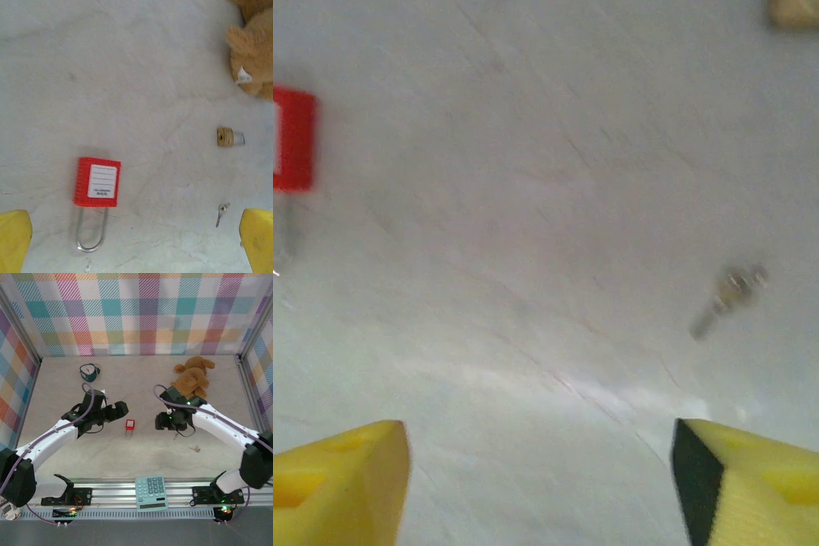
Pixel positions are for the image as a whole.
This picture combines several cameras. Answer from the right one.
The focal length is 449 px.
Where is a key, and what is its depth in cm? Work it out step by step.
Location: (729, 297)
Opposite edges: (692, 335), (755, 263)
Apparent size = √((755 − 692)² + (335 − 263)²) = 96 px
Real size ≈ 4.0 cm
Distance from the camera = focal length × real size / apparent size = 449 × 4.0 / 96 = 18.7 cm
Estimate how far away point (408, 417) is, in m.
0.23
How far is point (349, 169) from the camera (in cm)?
21.2
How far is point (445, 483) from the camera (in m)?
0.24
